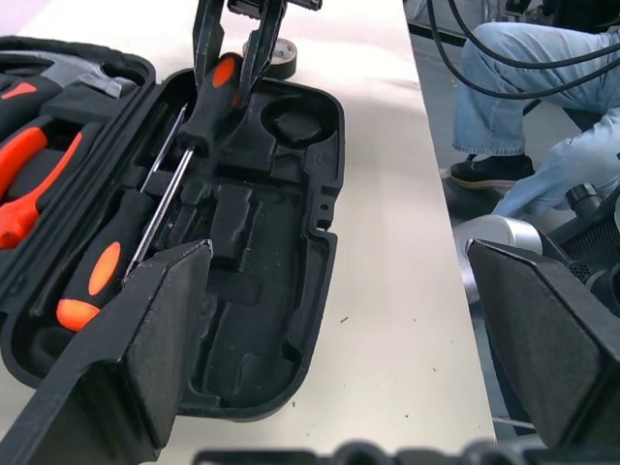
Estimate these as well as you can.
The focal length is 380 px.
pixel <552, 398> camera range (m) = 0.070
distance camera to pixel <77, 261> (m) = 0.199
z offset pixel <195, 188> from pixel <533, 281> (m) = 0.158
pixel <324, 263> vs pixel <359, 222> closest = pixel <324, 263>
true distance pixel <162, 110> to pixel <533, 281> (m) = 0.271
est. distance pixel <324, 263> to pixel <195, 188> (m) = 0.092
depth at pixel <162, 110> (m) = 0.276
